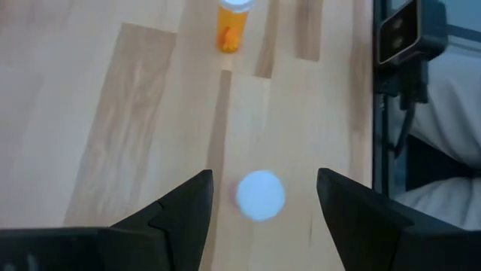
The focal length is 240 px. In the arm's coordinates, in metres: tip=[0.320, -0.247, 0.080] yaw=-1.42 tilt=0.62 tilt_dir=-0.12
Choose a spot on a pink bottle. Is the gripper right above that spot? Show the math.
Pink bottle: at (260, 196)
Going straight down, the gripper lands at: (254, 183)
Offset right in the picture ≈ 0.004 m
Offset up in the picture ≈ -0.007 m
Picture right, in the arm's axes = (cos(yaw), sin(yaw)) = (cos(-1.42), sin(-1.42)) = (0.150, -0.989)
Picture up, in the arm's axes = (-sin(yaw), cos(yaw)) = (0.989, 0.150)
Move = offset right * picture right + offset up * picture up = 0.004 * (0.150, -0.989) + (-0.007) * (0.989, 0.150) = (-0.006, -0.005) m
Goal = tip + move = (0.320, -0.247) + (-0.006, -0.005) = (0.314, -0.252) m
Distance to move = sqrt((-0.006)^2 + (-0.005)^2) = 0.008 m
Lined up (within 0.02 m)? 0.008 < 0.02, so yes
